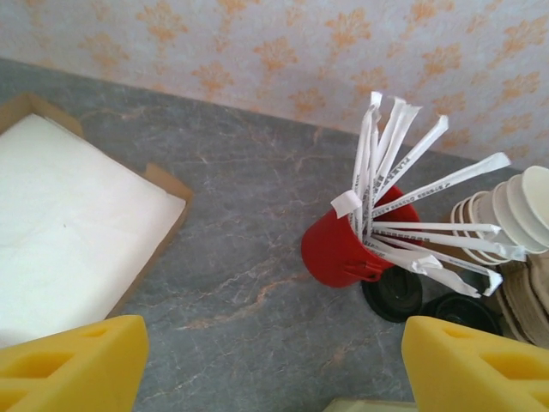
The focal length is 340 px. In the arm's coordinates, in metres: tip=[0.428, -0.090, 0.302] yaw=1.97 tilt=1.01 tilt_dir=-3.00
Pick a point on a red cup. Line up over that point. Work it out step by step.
Red cup: at (339, 253)
Where the gripper would land: (170, 376)
Offset right in the image ~ 0.152 m
Offset up in the image ~ 0.118 m
Image right, in the arm's axes = (cos(yaw), sin(yaw)) = (cos(1.97), sin(1.97)) = (-0.389, 0.921)
Image up, in the arm's axes = (-sin(yaw), cos(yaw)) = (-0.921, -0.389)
Move = offset right * image right + offset up * image up = 0.152 * (-0.389, 0.921) + 0.118 * (-0.921, -0.389) = (-0.168, 0.094) m
Target = tip + move = (0.428, -0.090) + (-0.168, 0.094) = (0.260, 0.004) m
Length of the move = sqrt((-0.168)**2 + 0.094**2) = 0.193 m
Already lined up (within 0.02 m)? 0.193 >= 0.02, so no
